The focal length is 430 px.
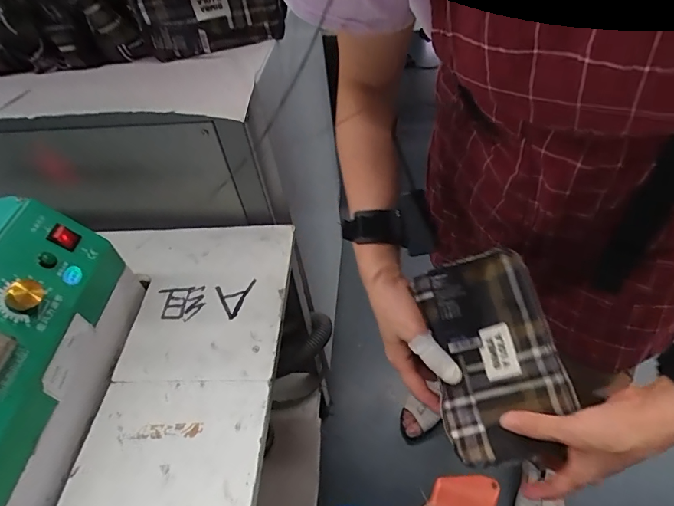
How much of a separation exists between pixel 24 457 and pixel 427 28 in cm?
54.4

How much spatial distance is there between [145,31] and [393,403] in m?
1.022

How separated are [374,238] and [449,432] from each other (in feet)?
0.680

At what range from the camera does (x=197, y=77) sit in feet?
2.127

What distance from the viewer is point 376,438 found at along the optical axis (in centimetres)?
114.8

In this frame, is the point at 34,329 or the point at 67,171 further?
the point at 67,171

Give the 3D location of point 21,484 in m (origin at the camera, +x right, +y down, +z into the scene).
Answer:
(-0.305, 0.224, 0.431)

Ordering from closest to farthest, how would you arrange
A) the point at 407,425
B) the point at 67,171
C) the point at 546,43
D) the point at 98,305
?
1. the point at 546,43
2. the point at 98,305
3. the point at 67,171
4. the point at 407,425

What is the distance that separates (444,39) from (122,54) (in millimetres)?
530

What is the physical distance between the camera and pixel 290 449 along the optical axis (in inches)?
36.18

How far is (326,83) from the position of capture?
134.5 cm

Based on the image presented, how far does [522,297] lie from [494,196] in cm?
13.7

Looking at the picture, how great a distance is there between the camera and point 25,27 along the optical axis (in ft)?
1.966

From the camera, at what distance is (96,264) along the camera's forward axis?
54.8 centimetres

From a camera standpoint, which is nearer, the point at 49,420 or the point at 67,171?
the point at 49,420

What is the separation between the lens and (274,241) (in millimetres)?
672

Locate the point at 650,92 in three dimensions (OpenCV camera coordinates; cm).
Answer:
(18.9, -9.7, 25.0)

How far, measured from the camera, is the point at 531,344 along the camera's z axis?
411 mm

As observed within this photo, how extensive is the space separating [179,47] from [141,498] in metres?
0.568

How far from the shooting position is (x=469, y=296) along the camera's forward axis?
1.493ft

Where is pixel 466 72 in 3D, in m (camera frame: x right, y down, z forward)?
(0.101, -0.140, 0.325)

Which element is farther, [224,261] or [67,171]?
[67,171]

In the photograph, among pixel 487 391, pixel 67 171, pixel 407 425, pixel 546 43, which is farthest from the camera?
pixel 407 425
